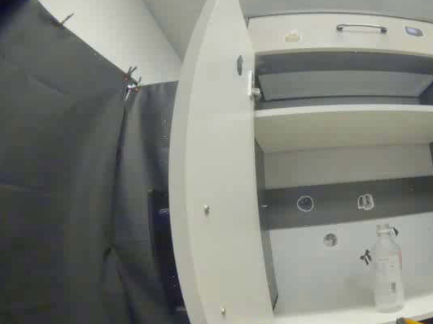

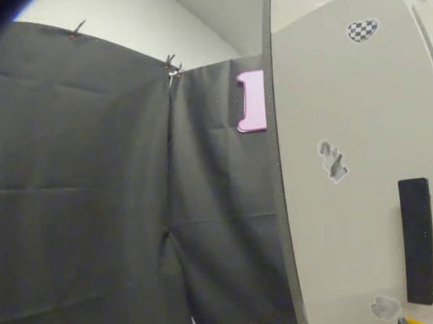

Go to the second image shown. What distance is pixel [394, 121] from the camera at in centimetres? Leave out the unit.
23.9
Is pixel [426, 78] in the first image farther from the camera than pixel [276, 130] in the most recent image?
yes
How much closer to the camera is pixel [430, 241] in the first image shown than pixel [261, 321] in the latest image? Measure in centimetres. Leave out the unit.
31.6
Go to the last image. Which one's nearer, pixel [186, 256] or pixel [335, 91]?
pixel [335, 91]
